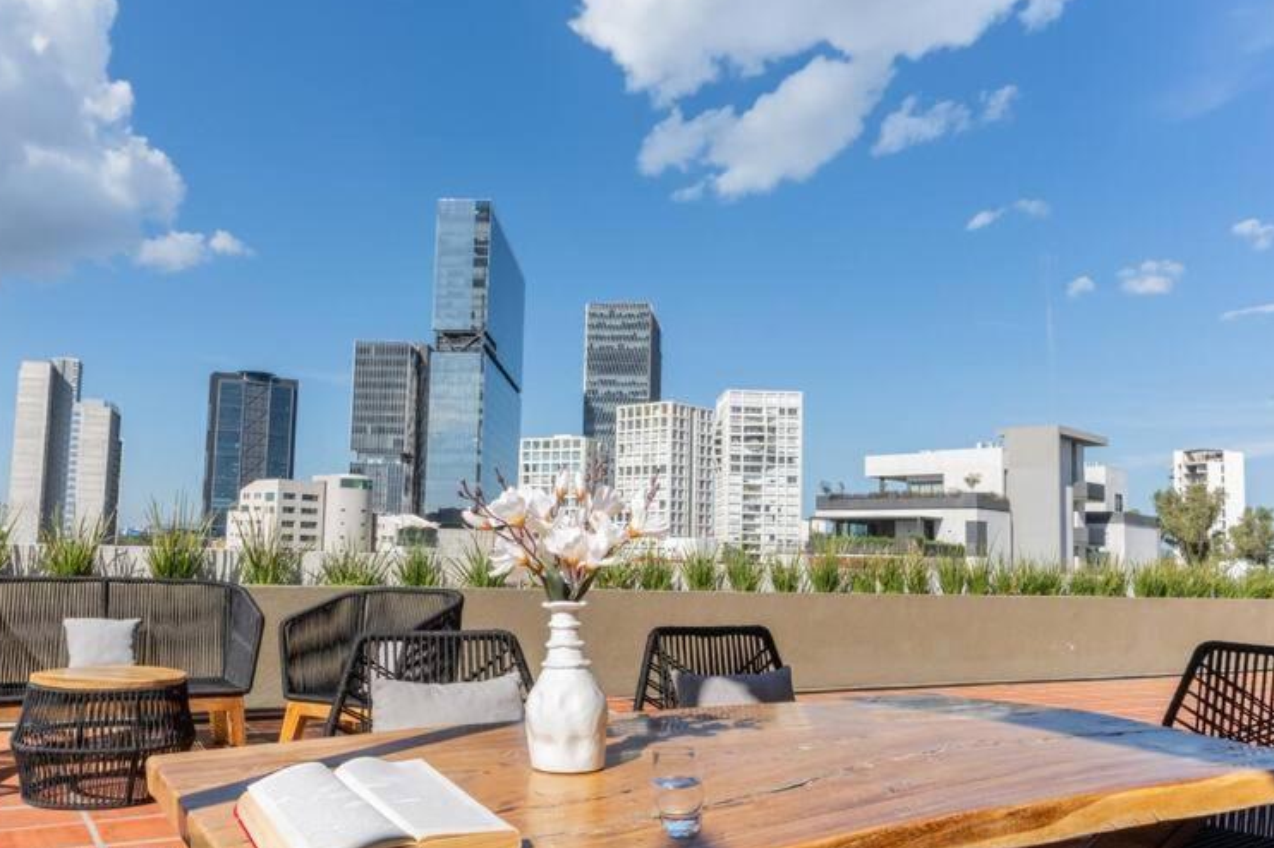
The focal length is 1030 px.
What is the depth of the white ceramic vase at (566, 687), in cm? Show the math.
Endpoints: (566, 600), (566, 775)
Physical size ≈ 26.0 cm
Size in pixels = 775 − 600 = 175 px
Depth = focal length × physical size ÷ size in pixels = 1030 × 26.0 ÷ 175 = 153.0 cm
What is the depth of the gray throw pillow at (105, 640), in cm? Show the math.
Endpoints: (62, 626), (139, 626)
Physical size ≈ 34.1 cm
Size in pixels = 139 − 62 = 77 px
Depth = focal length × physical size ÷ size in pixels = 1030 × 34.1 ÷ 77 = 456.1 cm
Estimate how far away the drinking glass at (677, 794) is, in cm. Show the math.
Endpoints: (673, 749), (683, 840)
Physical size ≈ 10.8 cm
Size in pixels = √((683 − 673)² + (840 − 749)²) = 92 px
Depth = focal length × physical size ÷ size in pixels = 1030 × 10.8 ÷ 92 = 120.9 cm
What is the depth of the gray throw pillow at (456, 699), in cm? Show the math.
Endpoints: (370, 706), (524, 699)
Physical size ≈ 32.6 cm
Size in pixels = √((524 − 370)² + (706 − 699)²) = 154 px
Depth = focal length × physical size ÷ size in pixels = 1030 × 32.6 ÷ 154 = 218.0 cm
